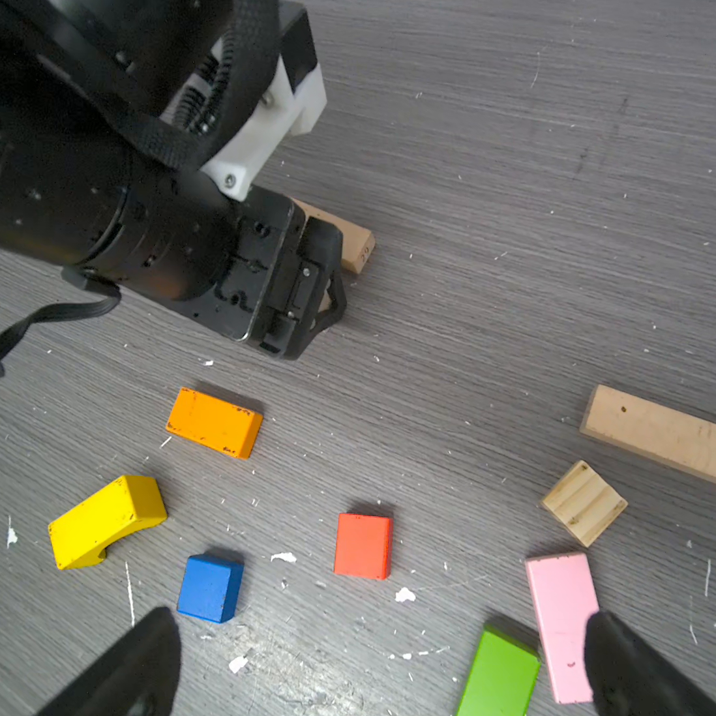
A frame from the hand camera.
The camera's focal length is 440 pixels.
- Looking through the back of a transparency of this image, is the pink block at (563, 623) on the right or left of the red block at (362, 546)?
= left
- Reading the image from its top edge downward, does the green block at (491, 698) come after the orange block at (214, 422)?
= yes
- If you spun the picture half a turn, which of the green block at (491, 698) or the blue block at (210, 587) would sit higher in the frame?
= the green block
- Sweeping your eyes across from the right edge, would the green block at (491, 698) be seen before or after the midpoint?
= before
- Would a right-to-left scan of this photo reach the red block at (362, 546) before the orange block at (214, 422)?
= yes
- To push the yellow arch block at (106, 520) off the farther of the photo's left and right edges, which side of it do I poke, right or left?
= left
